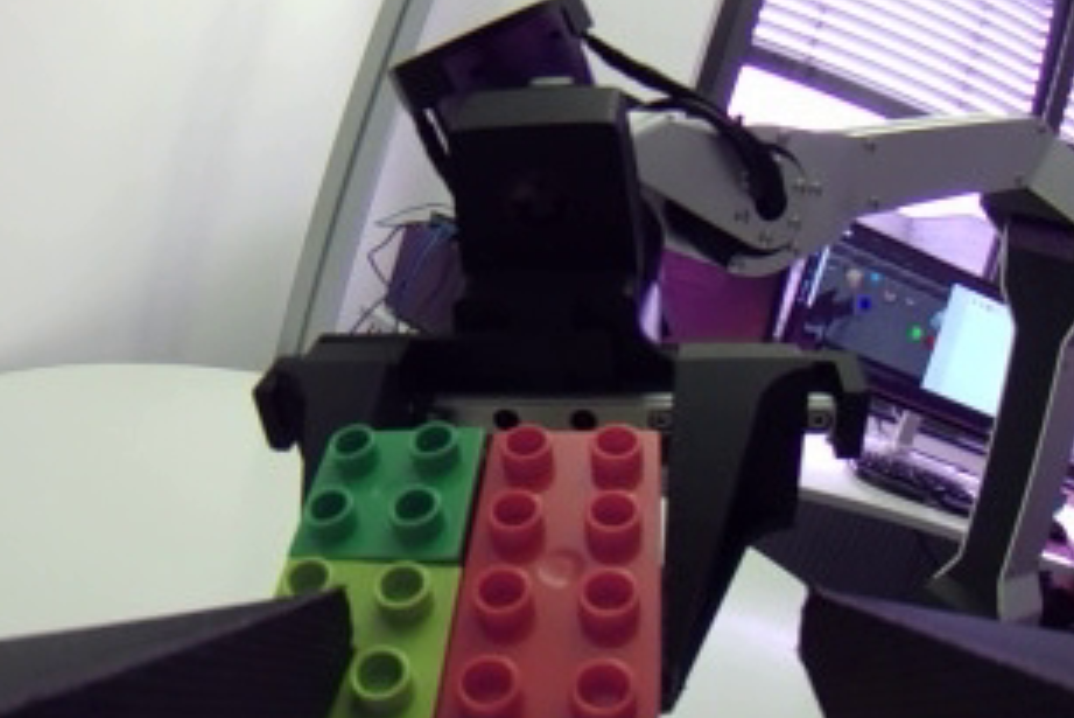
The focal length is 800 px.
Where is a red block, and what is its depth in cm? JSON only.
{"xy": [547, 709], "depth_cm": 10.4}
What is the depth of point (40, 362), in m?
0.777
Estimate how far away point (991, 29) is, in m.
2.098
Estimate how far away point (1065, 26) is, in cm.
197.6
